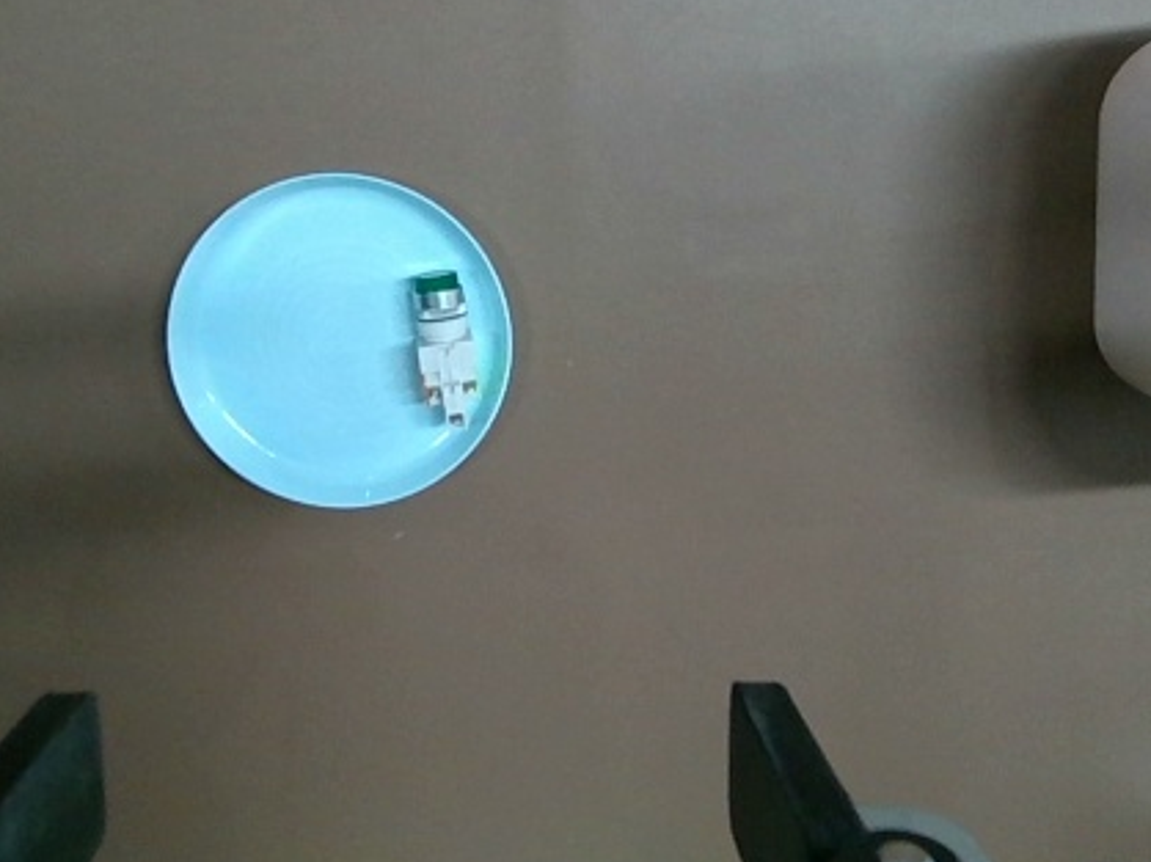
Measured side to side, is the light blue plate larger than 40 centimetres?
No.
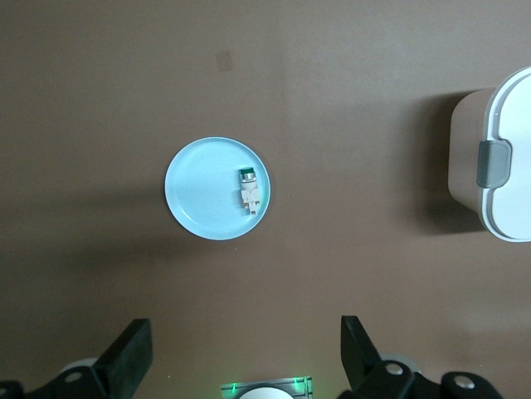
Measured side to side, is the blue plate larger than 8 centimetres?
Yes.
